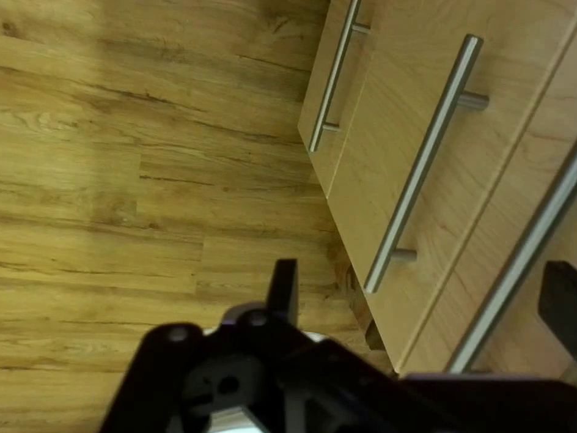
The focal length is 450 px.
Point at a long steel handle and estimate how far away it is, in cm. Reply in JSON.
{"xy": [470, 46], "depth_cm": 27.7}
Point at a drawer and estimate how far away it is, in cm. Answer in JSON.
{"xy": [522, 28], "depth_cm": 26.8}
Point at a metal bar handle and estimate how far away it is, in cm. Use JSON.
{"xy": [351, 26], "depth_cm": 54.9}
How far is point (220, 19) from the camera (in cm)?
81.7
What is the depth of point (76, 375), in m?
1.167
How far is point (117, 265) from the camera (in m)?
1.031
